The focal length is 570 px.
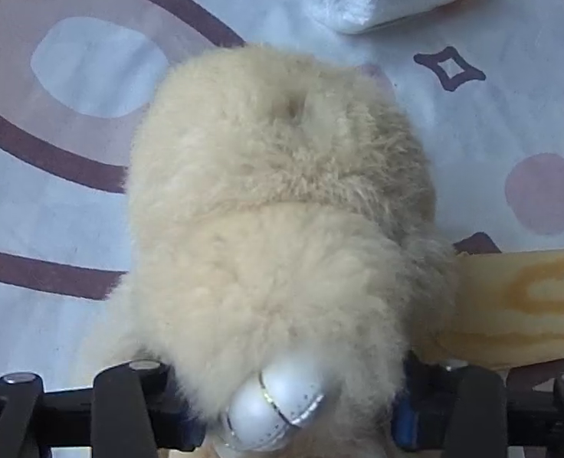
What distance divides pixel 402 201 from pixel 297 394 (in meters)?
0.052

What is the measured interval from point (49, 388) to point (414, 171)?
5.71 inches

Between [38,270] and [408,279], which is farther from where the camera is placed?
[38,270]

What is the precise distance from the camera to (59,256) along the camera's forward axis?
0.667 feet

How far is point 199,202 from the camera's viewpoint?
11.5 centimetres

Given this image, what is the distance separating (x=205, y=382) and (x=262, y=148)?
0.159ft

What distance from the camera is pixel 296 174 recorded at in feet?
0.377

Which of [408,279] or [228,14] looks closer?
[408,279]

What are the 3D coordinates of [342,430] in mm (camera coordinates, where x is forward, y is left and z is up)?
(98, -11, -36)

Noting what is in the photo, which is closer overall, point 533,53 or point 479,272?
point 479,272

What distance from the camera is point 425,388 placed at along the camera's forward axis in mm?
101

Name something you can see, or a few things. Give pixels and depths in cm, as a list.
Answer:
- cream plush toy [278,201]: 11.2 cm
- small silver bell-like ball [273,411]: 9.3 cm

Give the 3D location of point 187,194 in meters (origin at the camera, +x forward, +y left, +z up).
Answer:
(0.117, 0.019, 0.007)

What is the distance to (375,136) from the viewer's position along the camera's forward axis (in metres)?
0.126

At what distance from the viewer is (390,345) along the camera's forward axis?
0.100 meters

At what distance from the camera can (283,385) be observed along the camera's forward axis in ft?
0.305

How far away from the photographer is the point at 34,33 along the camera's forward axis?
23.2cm
